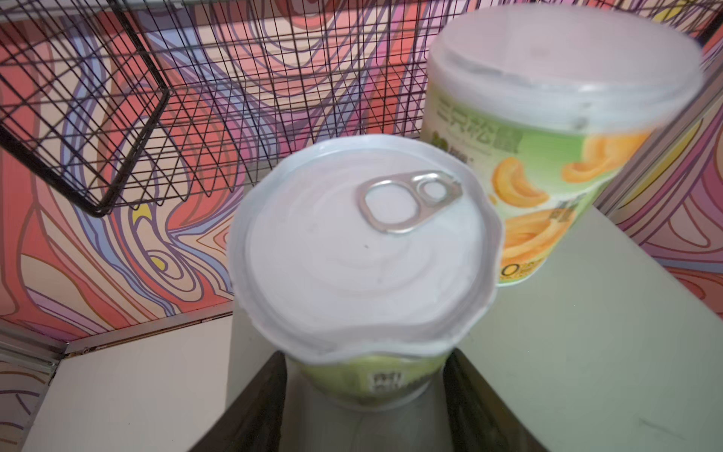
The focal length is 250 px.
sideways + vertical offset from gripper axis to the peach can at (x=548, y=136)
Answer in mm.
52 mm to the right / 76 mm up

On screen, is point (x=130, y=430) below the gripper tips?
yes

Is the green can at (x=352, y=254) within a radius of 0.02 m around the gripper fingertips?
no

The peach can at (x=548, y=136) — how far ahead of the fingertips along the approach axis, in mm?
10 mm

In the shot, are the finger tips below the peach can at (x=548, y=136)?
yes

